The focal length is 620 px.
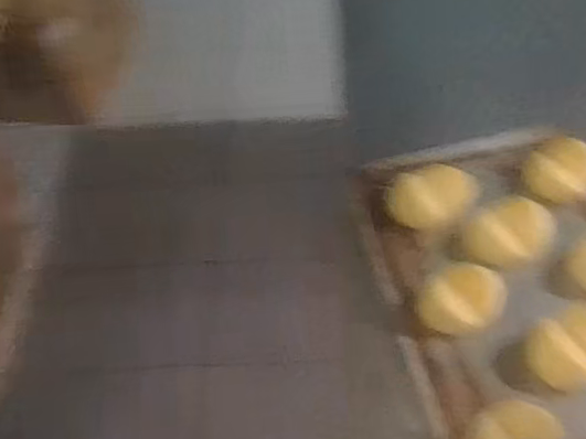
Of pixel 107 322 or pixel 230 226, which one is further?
pixel 230 226

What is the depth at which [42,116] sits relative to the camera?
1.85 meters

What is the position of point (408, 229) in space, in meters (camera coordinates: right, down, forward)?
(0.141, 0.013, 0.752)

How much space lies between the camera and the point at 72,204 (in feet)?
5.73

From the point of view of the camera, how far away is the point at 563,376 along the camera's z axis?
0.63 m

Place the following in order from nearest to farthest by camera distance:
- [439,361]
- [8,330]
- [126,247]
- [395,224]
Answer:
1. [439,361]
2. [395,224]
3. [8,330]
4. [126,247]

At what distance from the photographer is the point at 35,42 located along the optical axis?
177.8 cm

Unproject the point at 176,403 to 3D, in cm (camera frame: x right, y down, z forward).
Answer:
(-30.9, 48.6, 166.4)

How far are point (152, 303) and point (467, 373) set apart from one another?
4.202 ft

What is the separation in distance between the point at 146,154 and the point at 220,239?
1.094 ft

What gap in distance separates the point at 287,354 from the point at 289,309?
0.439 ft

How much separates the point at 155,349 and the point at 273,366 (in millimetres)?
329

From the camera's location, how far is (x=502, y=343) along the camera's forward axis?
0.65 meters

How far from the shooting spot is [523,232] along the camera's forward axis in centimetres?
69.9

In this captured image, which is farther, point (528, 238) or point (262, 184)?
point (262, 184)

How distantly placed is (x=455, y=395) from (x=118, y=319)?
130.2 cm

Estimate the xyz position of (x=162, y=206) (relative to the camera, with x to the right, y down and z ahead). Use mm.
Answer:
(-386, -38, 1871)

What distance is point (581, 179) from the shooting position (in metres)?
0.74

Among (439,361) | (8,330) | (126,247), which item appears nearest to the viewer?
(439,361)

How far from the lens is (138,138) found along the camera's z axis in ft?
5.97

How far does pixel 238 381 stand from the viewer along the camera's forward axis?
1.72 metres

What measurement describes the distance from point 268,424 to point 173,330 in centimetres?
36.9

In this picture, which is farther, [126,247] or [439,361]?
[126,247]
